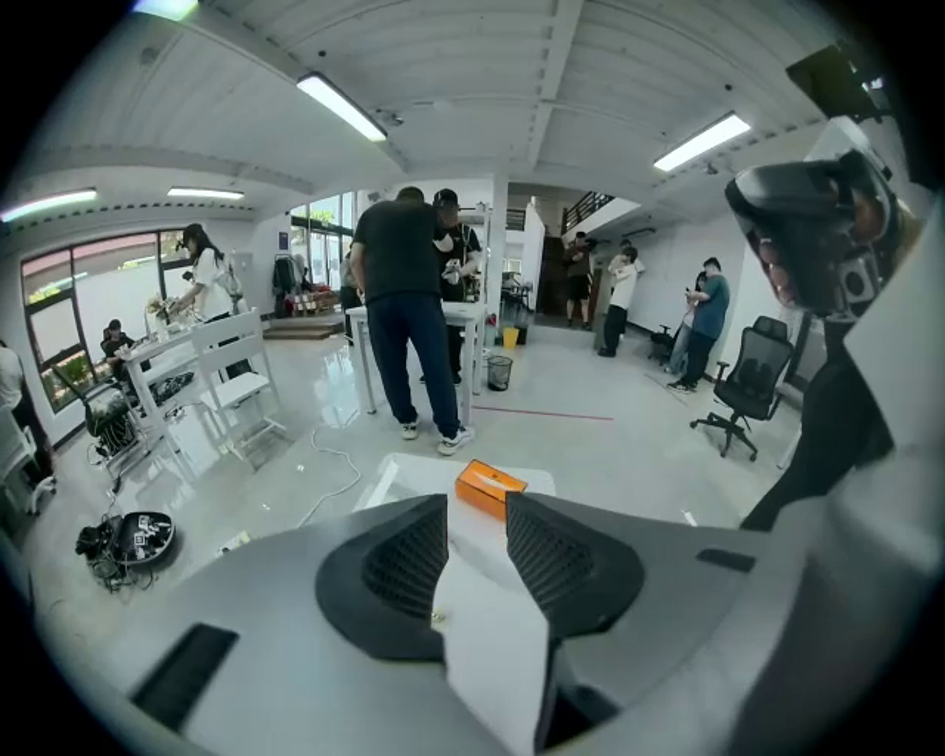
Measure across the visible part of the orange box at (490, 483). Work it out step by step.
Actual span ≈ 10.2 cm
Endpoints: (478, 509), (497, 470)
Span in pixels = √((497 − 478)² + (509 − 470)²) = 43 px
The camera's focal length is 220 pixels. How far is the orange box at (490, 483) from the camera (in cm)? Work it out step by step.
Distance from the camera = focal length × actual span / span in pixels = 220 × 10.2 / 43 = 52.2 cm
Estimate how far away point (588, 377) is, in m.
2.476
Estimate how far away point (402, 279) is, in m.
0.875
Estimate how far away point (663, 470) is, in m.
1.159
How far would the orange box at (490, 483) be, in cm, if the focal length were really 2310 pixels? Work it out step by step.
Distance from the camera = focal length × actual span / span in pixels = 2310 × 10.2 / 43 = 548.0 cm
